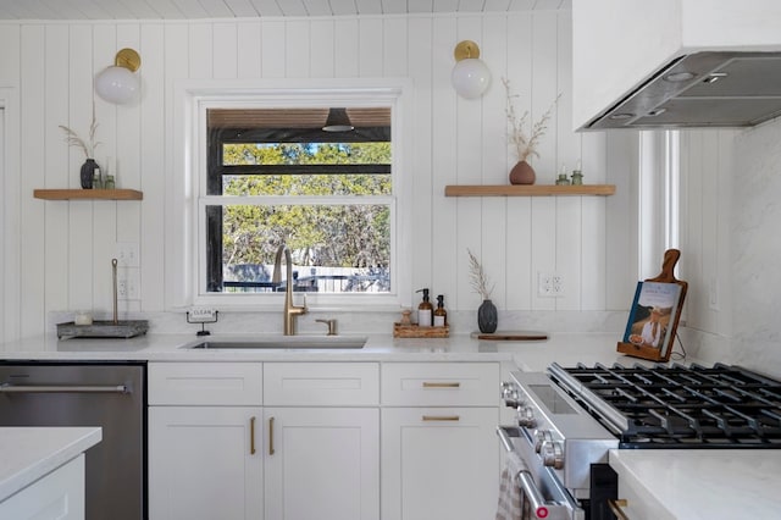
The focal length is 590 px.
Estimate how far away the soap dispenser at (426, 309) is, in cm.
278.8
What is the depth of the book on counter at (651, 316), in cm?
213.1
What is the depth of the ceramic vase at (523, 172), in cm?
273.0
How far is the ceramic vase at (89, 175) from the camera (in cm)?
282.2
